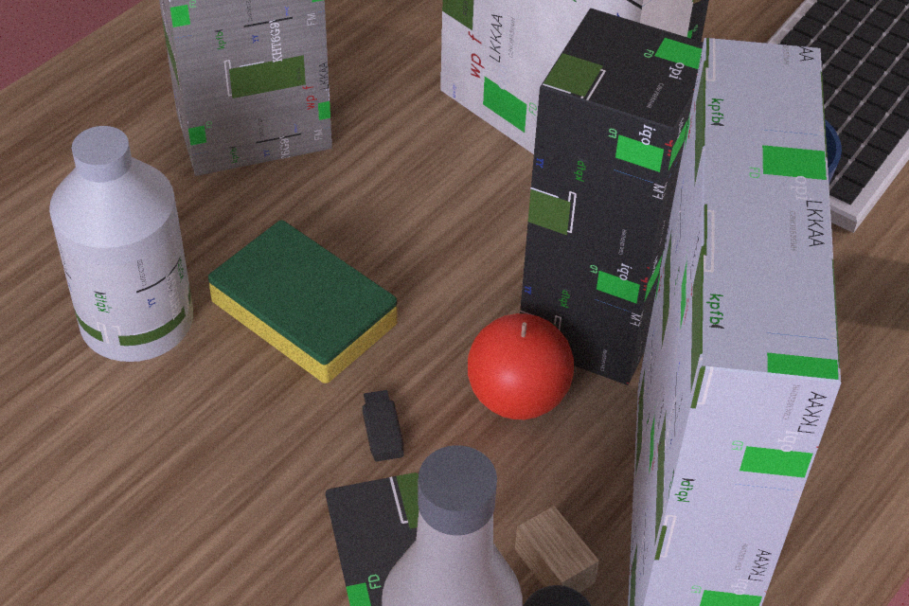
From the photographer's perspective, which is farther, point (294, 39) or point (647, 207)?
point (294, 39)

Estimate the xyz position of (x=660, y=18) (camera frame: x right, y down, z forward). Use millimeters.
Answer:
(120, -166, 893)

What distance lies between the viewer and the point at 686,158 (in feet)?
2.404

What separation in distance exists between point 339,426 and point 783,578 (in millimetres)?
261

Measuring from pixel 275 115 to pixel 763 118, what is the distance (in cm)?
40.9

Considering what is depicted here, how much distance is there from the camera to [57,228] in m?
0.837

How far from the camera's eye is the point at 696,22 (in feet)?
3.420

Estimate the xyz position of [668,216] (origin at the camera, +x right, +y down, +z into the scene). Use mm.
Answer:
(115, -47, 824)

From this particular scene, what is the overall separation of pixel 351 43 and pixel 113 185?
1.047 ft

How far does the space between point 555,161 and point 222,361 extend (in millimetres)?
245

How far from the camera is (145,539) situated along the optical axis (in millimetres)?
828

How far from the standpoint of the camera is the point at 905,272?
0.966m

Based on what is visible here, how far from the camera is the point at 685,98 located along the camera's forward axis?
2.489 ft

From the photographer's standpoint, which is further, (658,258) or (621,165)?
(658,258)

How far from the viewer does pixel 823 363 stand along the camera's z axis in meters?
0.579

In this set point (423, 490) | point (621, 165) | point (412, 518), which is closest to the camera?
point (423, 490)

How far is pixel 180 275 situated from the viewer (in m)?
0.885
